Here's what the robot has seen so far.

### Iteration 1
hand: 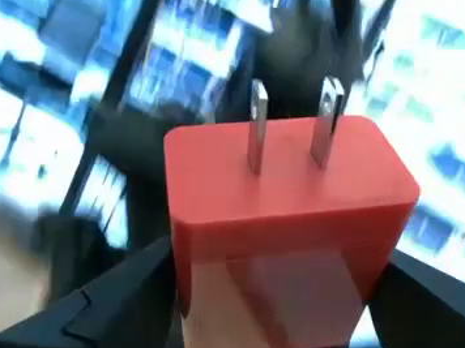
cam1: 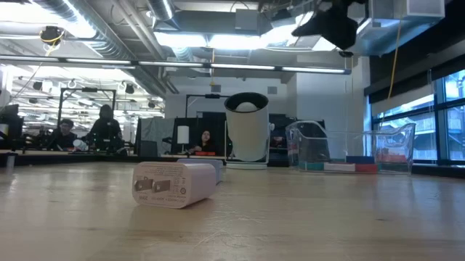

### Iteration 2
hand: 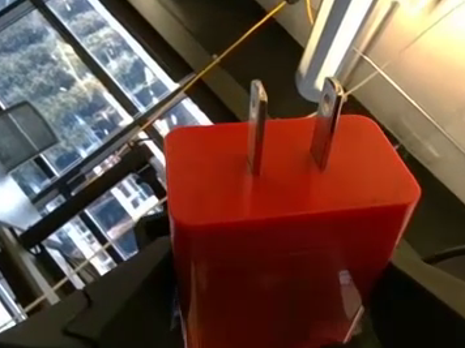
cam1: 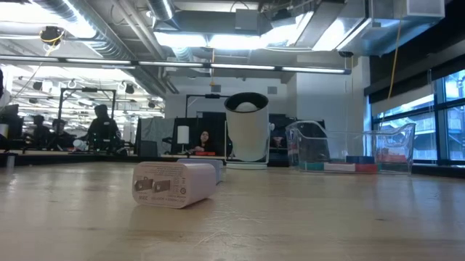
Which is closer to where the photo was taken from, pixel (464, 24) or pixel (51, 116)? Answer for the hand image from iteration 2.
Pixel (464, 24)
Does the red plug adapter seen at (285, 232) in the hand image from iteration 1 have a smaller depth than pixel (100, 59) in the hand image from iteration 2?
Yep
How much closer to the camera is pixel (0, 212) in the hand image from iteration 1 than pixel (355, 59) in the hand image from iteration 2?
2607 mm
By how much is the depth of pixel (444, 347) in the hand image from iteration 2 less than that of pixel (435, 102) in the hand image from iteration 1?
2480 mm
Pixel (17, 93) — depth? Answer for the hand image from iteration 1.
2530 mm
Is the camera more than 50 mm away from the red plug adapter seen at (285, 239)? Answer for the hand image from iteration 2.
Yep
